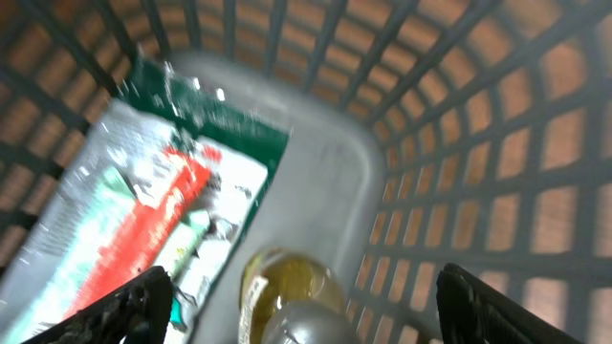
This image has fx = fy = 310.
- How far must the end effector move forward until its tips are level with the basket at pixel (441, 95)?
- 13.3 cm from the fingertips.
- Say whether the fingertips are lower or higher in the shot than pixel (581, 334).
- The fingertips are higher in the shot.
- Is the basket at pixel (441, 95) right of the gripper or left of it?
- Should be right.
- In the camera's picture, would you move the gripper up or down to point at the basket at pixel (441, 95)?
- Shift up, then it points at the basket at pixel (441, 95).
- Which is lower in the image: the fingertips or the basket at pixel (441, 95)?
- The fingertips are lower in the image.
